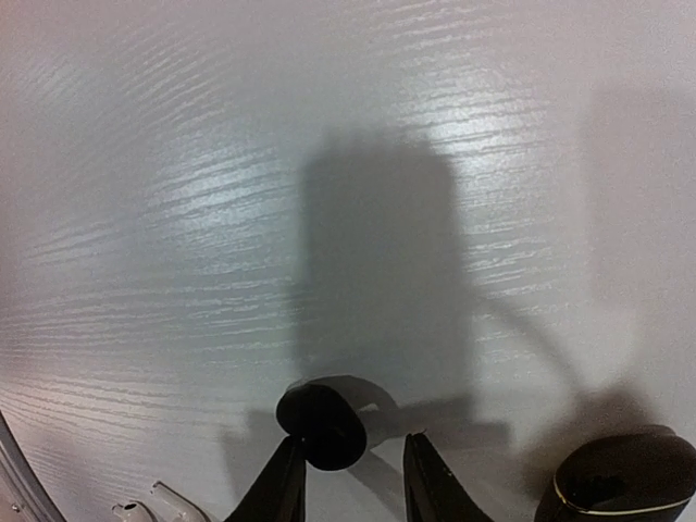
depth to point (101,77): 9.2cm.
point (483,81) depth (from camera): 7.4cm.
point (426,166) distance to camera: 8.0cm.
